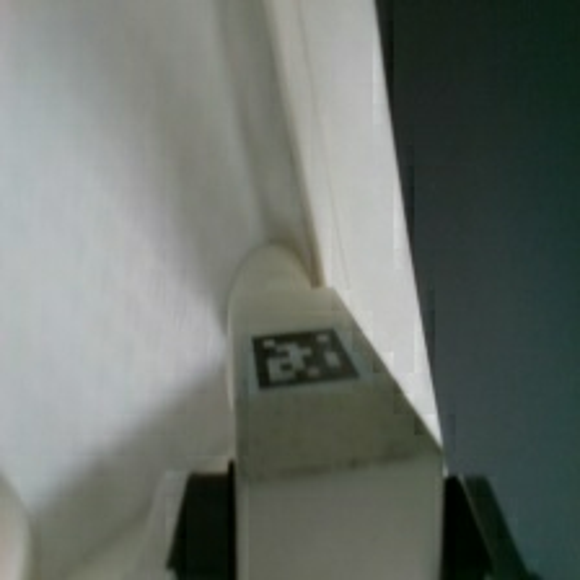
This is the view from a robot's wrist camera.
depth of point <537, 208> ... 165mm
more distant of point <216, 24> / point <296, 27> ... point <216, 24>
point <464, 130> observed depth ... 155mm
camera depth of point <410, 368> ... 134mm
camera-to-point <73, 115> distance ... 132mm
